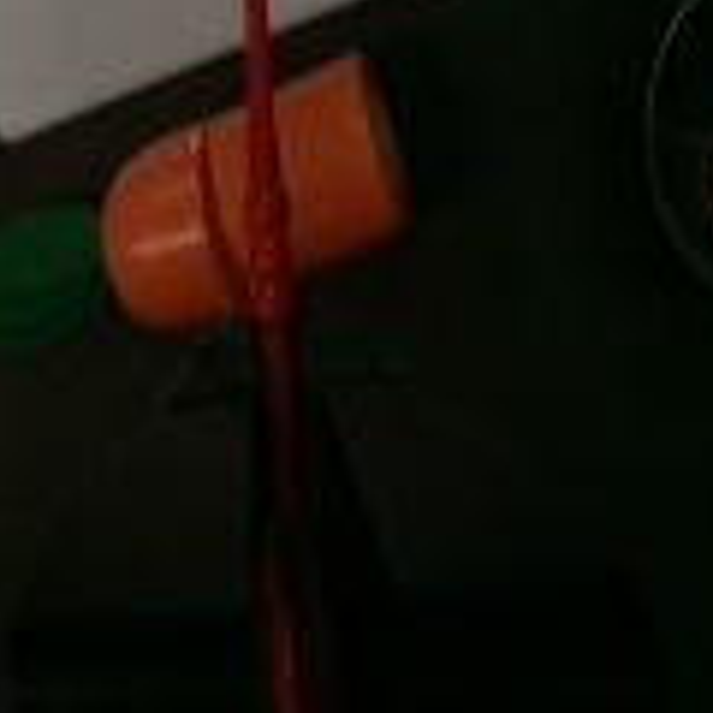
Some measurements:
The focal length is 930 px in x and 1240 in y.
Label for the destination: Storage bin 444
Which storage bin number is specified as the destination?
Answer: Bin 444
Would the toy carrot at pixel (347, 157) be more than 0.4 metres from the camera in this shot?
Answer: No
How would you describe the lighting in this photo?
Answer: The scene is dimly lit, with much of it in deep shadow.
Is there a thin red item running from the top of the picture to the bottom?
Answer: Yes, there is.
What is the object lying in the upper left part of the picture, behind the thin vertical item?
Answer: It appears to be an orange toy carrot with a green top.
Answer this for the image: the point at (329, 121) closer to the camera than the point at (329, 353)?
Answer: No
